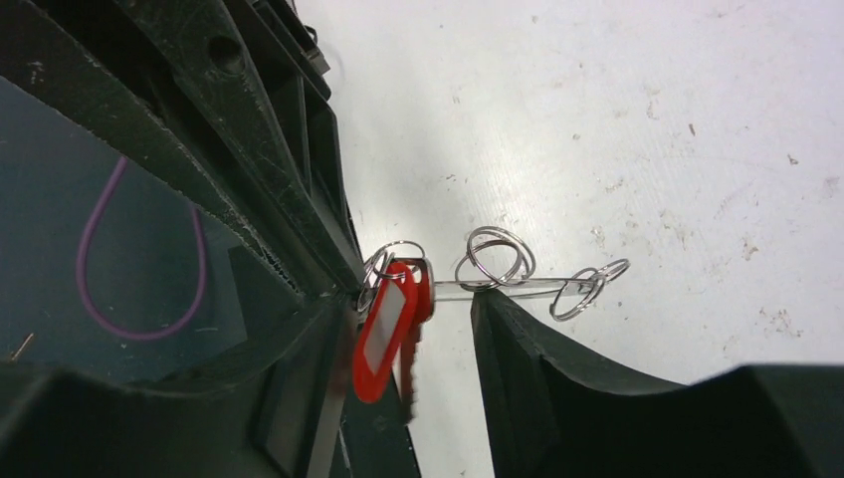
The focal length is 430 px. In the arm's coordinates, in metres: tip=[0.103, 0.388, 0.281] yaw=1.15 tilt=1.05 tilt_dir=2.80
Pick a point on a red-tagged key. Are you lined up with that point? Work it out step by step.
Red-tagged key: at (391, 318)
Spot straight below the gripper: (453, 304)
Error right in the picture ≈ -0.003 m
Error up in the picture ≈ -0.009 m
Picture right, in the arm's axes = (cos(yaw), sin(yaw)) = (cos(1.15), sin(1.15)) = (0.408, 0.913)
Picture up, in the arm's axes = (-sin(yaw), cos(yaw)) = (-0.913, 0.408)
Move = error right × picture right + error up × picture up = -0.003 × (0.408, 0.913) + (-0.009) × (-0.913, 0.408) = (0.007, -0.006) m
New position = tip + move = (0.103, 0.388) + (0.007, -0.006) = (0.110, 0.382) m
Distance to move = √(0.007² + (-0.006)²) = 0.009 m
Lined up (within 0.02 m)? 0.009 < 0.02, so yes
